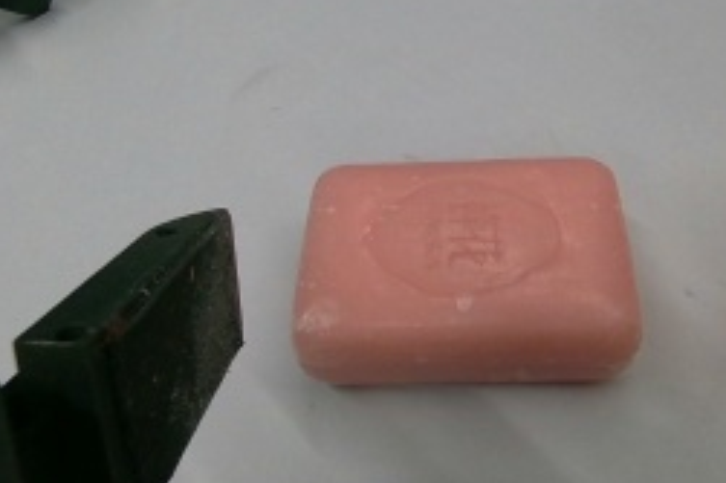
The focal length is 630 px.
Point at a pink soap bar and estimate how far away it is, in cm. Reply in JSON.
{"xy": [467, 284], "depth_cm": 13.6}
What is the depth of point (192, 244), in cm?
8.2
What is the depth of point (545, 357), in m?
0.136
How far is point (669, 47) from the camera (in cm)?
22.2
